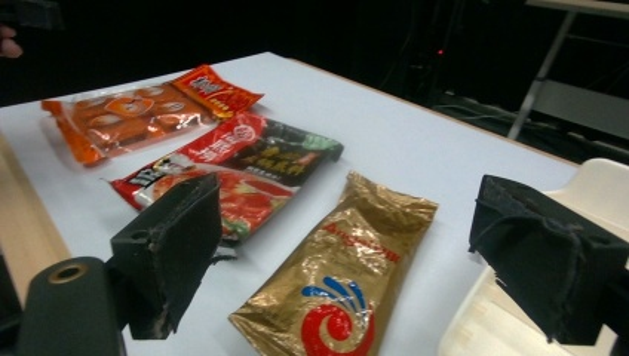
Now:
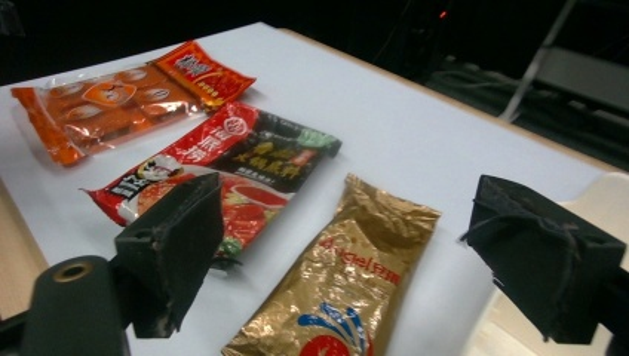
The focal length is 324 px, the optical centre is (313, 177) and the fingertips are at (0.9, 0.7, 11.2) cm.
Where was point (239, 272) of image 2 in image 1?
[246, 256]
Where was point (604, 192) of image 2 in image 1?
[591, 178]
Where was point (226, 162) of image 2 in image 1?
[235, 162]
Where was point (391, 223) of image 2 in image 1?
[391, 214]
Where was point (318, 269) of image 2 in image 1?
[321, 249]
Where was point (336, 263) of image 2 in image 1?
[338, 244]
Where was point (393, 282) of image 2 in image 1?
[394, 261]
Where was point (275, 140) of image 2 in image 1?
[281, 144]
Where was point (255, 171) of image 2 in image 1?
[263, 169]
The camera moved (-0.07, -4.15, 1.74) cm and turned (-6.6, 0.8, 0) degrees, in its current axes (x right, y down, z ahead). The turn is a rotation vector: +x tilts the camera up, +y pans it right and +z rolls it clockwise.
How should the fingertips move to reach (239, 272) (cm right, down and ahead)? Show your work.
Match in image 1: (246, 256)
Lens distortion: small
Without the rotation = (246, 256) rotated by (6.6, -0.8, 0) degrees = (243, 218)
Parallax in y = 218 - 272 = -54 px
Pixels from centre = 218 - 177 = 41 px
Depth = (focal length × move down - pixels from centre × move ahead) / parallax = (324 × (-4.15) - 41 × 1.74) / (-54) = (-1344.6 - 71.34) / (-54) = -1415.94 / (-54) = 26.2 cm
Right of the camera = (x - centre x) × depth / focal length = (239 - 313) × 26.2 / 324 = -6.0 cm
Down from the camera = (y - centre y) × depth / focal length = (272 - 177) × 26.2 / 324 = 7.7 cm
Offset = (right, down, depth) - fingertips = (-6.0, 7.7, 26.2) - (0.9, 0.7, 11.2) = (-6.9, 7.0, 15.0) cm
Between the fingers? no
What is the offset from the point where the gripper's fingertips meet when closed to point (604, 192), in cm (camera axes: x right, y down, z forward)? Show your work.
Match in image 1: (591, 178)
Lens distortion: small
Without the rotation = (591, 178) rotated by (6.6, -0.8, 0) degrees = (585, 141)
Parallax in y = 141 - 192 = -51 px
Pixels from centre = 141 - 177 = -36 px
Depth = (focal length × move down - pixels from centre × move ahead) / parallax = (324 × (-4.15) - (-36) × 1.74) / (-51) = (-1344.6 - (-62.64)) / (-51) = -1281.96 / (-51) = 25.1 cm
Right of the camera ≈ 22.8 cm
Down from the camera ≈ 1.2 cm
Offset = (right, down, depth) - fingertips = (22.8, 1.2, 25.1) - (0.9, 0.7, 11.2) = (21.9, 0.5, 13.9) cm
Between the fingers? no
